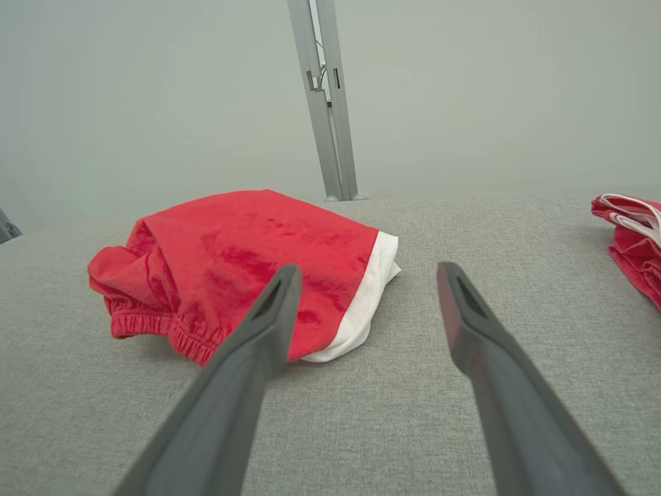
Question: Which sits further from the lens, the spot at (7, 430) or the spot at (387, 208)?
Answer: spot at (387, 208)

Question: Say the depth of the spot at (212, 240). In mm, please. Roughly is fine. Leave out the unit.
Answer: 233

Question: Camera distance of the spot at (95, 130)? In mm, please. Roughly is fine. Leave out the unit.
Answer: 818

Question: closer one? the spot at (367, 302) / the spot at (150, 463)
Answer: spot at (150, 463)

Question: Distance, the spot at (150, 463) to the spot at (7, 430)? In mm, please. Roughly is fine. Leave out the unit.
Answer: 295

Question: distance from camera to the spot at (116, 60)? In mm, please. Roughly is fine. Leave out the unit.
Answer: 717

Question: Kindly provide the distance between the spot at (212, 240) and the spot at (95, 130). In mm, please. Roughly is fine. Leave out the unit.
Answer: 798

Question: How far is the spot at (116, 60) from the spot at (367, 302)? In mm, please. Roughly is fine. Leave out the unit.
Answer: 791

